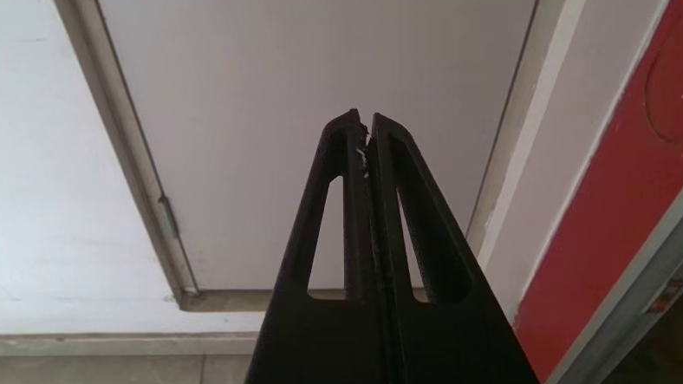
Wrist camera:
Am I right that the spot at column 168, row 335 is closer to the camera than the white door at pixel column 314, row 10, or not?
no

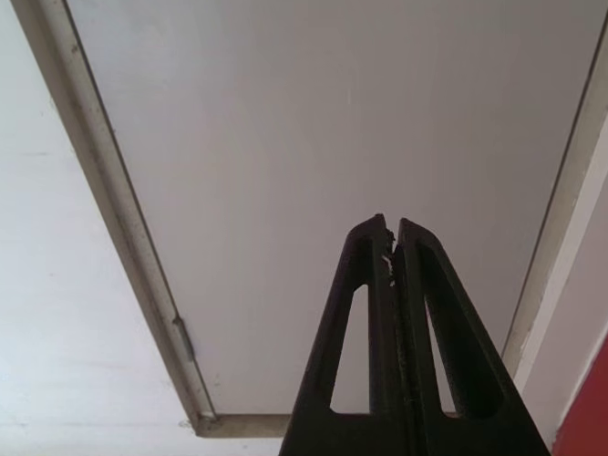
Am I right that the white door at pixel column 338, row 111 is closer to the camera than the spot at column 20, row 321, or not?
yes

